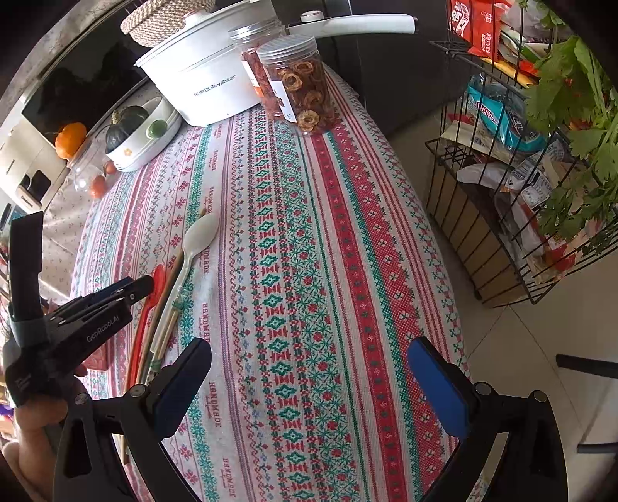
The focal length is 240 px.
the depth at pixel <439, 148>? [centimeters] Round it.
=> 31
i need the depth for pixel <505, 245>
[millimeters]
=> 241
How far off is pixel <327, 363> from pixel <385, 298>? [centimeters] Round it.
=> 6
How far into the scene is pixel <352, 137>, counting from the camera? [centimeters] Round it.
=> 23
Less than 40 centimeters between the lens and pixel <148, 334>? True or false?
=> True.
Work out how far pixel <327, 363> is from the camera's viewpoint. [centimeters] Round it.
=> 16
